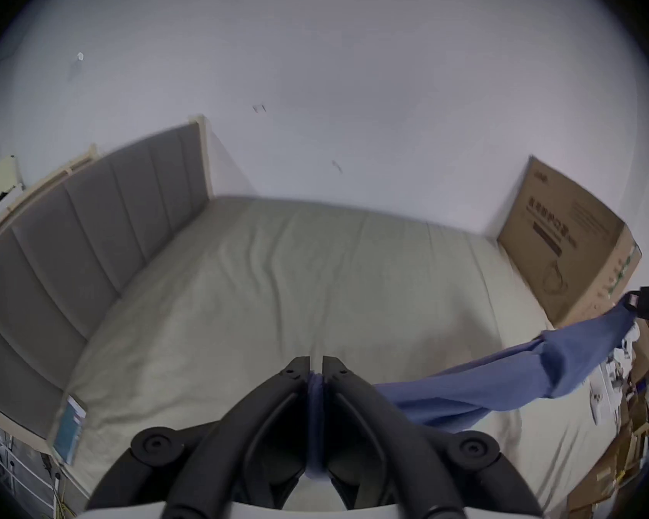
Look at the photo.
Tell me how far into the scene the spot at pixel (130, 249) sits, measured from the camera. 46.9 cm
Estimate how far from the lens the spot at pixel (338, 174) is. 87.1 cm
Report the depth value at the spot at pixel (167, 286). 48.5 cm
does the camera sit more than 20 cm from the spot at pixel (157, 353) yes
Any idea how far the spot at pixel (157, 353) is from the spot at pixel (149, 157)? 55.8 cm
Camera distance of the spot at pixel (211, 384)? 32.3 cm
